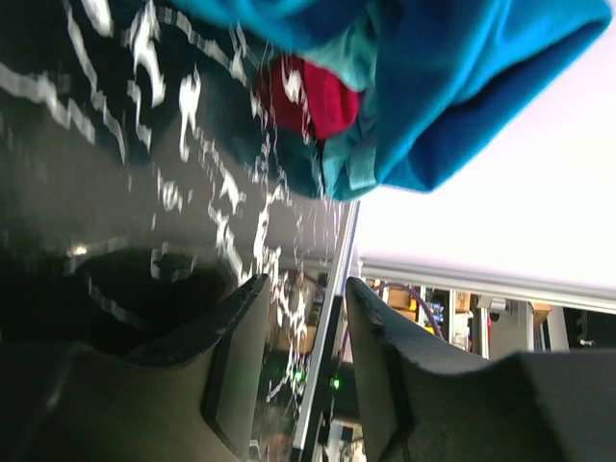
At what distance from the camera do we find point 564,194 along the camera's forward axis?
521 mm

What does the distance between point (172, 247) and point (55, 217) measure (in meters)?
0.036

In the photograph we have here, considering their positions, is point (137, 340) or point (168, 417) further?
point (137, 340)

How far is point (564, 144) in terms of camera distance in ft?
1.486

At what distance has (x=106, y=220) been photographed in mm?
73

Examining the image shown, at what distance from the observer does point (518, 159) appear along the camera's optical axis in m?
0.486

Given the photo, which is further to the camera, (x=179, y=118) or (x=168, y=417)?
(x=179, y=118)

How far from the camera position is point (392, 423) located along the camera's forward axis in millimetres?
76

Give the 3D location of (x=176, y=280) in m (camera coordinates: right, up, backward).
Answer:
(-0.036, -0.012, -0.100)

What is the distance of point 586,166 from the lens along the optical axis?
0.472 m

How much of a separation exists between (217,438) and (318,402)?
0.940 ft

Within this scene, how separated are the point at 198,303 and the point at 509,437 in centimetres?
9.3

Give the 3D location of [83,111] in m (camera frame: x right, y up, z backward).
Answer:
(-0.039, 0.021, -0.064)

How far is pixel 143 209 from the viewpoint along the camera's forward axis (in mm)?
83

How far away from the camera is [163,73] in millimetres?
84

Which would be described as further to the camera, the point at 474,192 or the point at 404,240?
the point at 404,240

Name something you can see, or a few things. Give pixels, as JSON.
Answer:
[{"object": "teal shirt", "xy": [462, 87]}]

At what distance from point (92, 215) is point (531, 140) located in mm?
510
